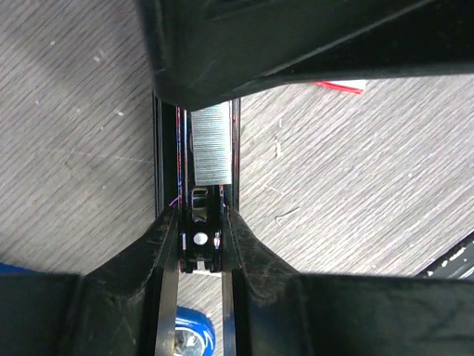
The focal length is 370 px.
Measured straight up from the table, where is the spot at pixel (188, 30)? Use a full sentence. The spot at pixel (188, 30) is 9.0 centimeters above the table.
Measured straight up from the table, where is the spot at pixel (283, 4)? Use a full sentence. Measured up from the table, the spot at pixel (283, 4) is at 9.8 centimeters.
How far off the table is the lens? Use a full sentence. The lens's height over the table is 15.2 centimeters.
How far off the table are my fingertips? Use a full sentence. To bring its tips level with the table, the hand must descend 1.8 centimeters.
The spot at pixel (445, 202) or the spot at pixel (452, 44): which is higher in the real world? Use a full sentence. The one that's higher is the spot at pixel (452, 44).
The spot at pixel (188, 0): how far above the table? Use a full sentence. The spot at pixel (188, 0) is 9.5 centimeters above the table.
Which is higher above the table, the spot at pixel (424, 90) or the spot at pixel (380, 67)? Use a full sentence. The one that's higher is the spot at pixel (380, 67).
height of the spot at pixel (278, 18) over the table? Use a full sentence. Measured up from the table, the spot at pixel (278, 18) is at 9.6 centimeters.
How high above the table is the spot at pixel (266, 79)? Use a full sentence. Relative to the table, the height of the spot at pixel (266, 79) is 8.3 centimeters.
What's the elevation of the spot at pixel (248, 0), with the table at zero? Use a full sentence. Measured up from the table, the spot at pixel (248, 0) is at 9.7 centimeters.
